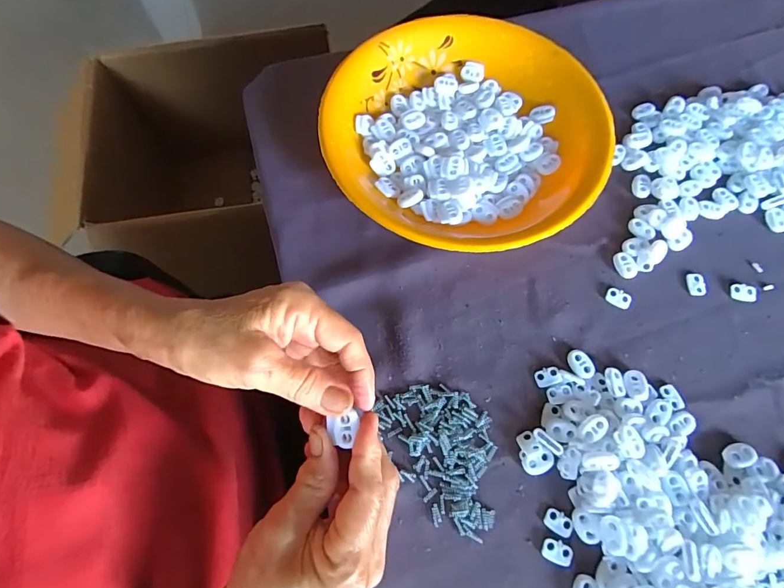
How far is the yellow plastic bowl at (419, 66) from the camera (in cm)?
36.9
